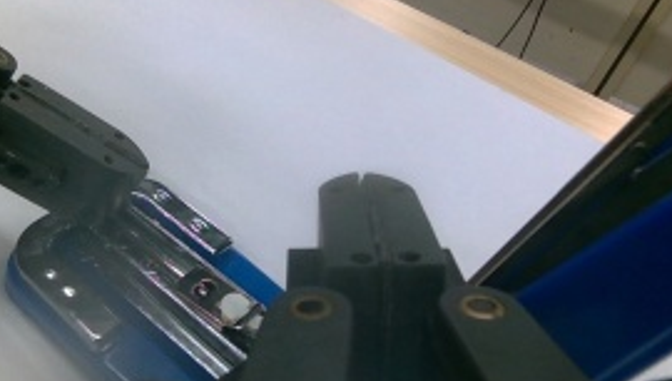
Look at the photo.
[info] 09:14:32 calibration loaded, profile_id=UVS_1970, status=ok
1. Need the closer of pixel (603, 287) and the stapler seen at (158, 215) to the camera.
pixel (603, 287)
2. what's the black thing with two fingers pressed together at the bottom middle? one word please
gripper
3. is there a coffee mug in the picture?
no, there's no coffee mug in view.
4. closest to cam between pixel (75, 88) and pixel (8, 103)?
pixel (8, 103)
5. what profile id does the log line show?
the profile id is UVS_1970.
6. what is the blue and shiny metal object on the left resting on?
it's resting on a flat white surface.
